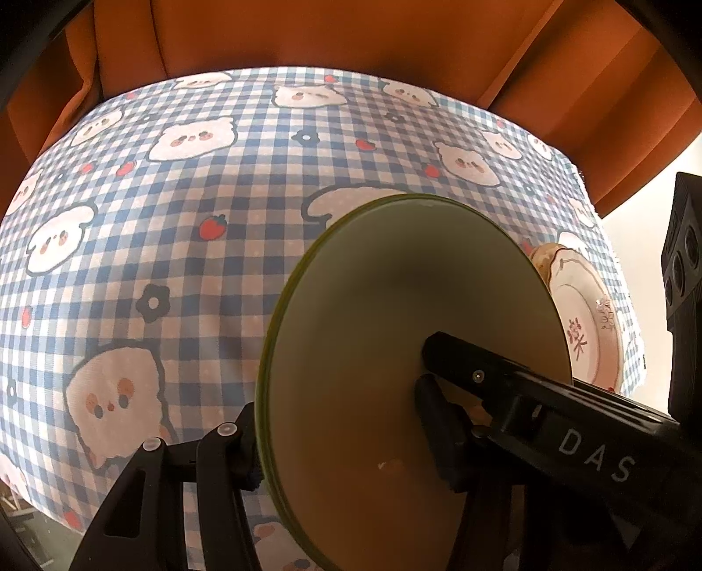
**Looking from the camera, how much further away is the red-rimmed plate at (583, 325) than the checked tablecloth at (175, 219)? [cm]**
approximately 4.5cm

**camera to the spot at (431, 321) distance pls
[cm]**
approximately 12.3cm

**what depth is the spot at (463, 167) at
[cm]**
approximately 29.4cm

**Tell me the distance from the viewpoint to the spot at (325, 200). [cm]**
approximately 21.6cm

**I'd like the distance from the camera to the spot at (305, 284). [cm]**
approximately 7.5cm

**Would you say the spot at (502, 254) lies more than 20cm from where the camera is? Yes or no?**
no

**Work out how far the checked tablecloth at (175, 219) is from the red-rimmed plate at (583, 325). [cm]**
approximately 41.5cm

